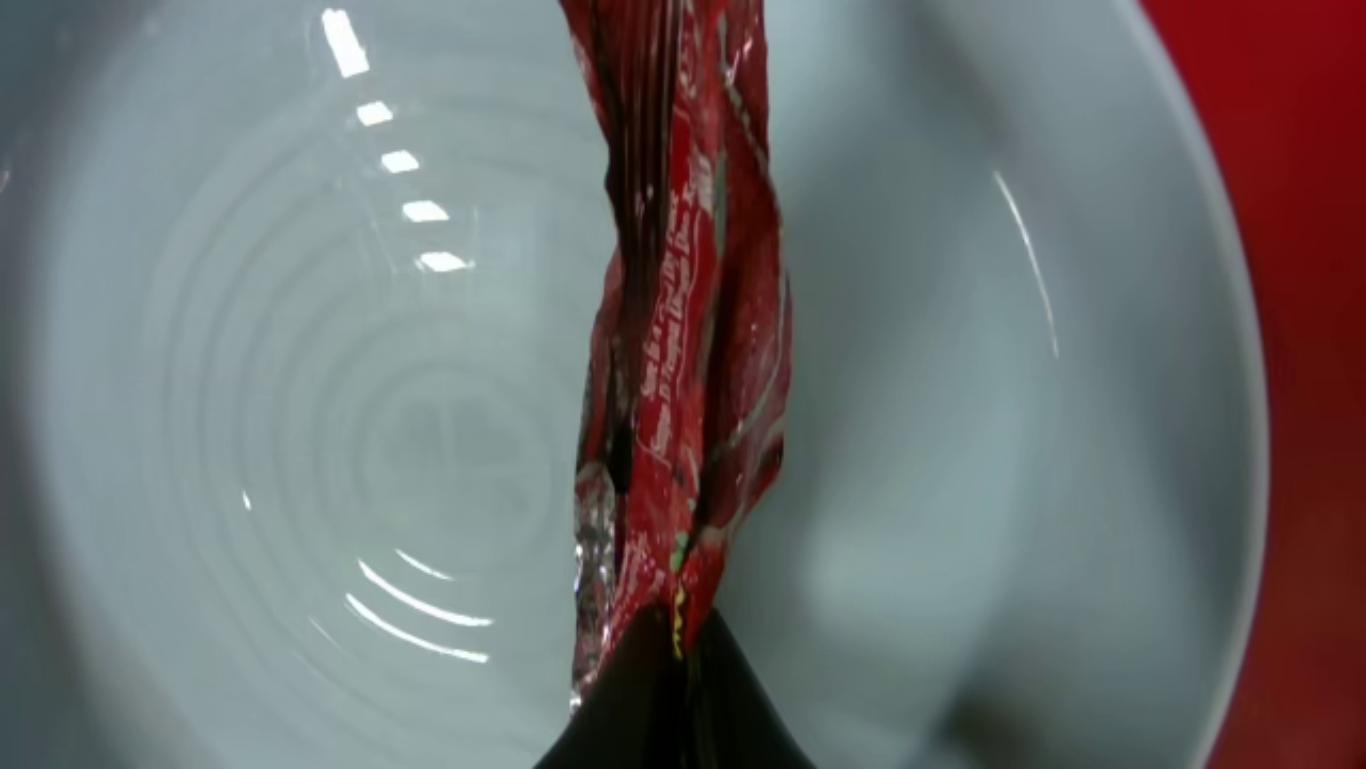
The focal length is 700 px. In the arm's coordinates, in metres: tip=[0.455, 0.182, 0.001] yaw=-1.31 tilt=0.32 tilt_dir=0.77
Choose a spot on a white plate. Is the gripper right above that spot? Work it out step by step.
White plate: at (306, 221)
Where the gripper would land: (678, 626)
Offset right in the image ~ -0.053 m
Offset up in the image ~ 0.057 m
Image right, in the arm's axes = (cos(yaw), sin(yaw)) = (cos(-1.31), sin(-1.31)) = (0.258, -0.966)
Image up, in the arm's axes = (-sin(yaw), cos(yaw)) = (0.966, 0.258)
Move = offset right * image right + offset up * image up = -0.053 * (0.258, -0.966) + 0.057 * (0.966, 0.258) = (0.041, 0.066) m
New position = tip + move = (0.455, 0.182) + (0.041, 0.066) = (0.496, 0.248) m
Length of the move = sqrt(0.041**2 + 0.066**2) = 0.078 m
Lined up (within 0.02 m)? 0.078 >= 0.02, so no
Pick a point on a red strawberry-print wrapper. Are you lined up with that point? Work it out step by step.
Red strawberry-print wrapper: at (690, 364)
Where the gripper would land: (678, 626)
Offset right in the image ~ 0.005 m
Offset up in the image ~ 0.040 m
Image right, in the arm's axes = (cos(yaw), sin(yaw)) = (cos(-1.31), sin(-1.31)) = (0.258, -0.966)
Image up, in the arm's axes = (-sin(yaw), cos(yaw)) = (0.966, 0.258)
Move = offset right * image right + offset up * image up = 0.005 * (0.258, -0.966) + 0.040 * (0.966, 0.258) = (0.040, 0.005) m
New position = tip + move = (0.455, 0.182) + (0.040, 0.005) = (0.495, 0.187) m
Length of the move = sqrt(0.040**2 + 0.005**2) = 0.040 m
Lined up (within 0.02 m)? 0.040 >= 0.02, so no
